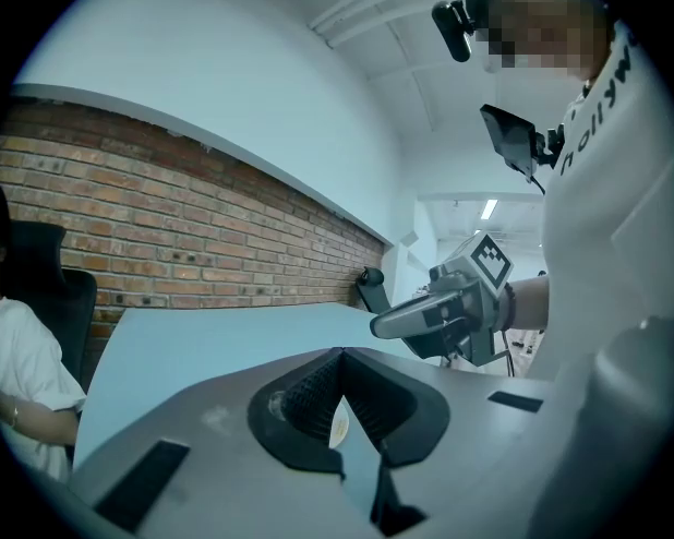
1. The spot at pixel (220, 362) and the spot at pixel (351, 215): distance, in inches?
44.7
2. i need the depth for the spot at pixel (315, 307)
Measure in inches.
41.8
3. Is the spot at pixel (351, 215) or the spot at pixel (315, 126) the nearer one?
spot at pixel (315, 126)
